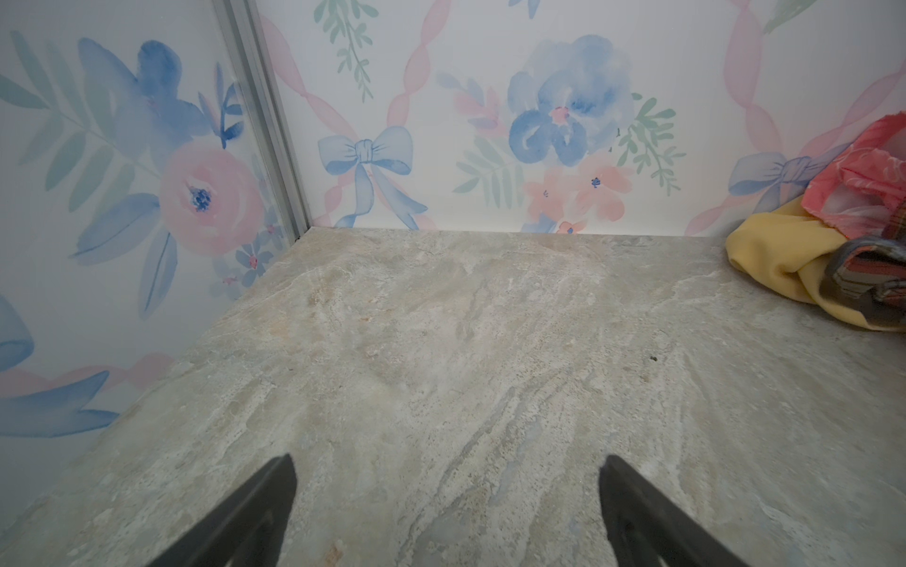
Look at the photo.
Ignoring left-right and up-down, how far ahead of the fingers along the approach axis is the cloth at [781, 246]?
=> 23.8 cm
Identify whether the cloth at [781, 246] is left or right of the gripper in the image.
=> Right
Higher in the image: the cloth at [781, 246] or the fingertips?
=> The cloth at [781, 246]
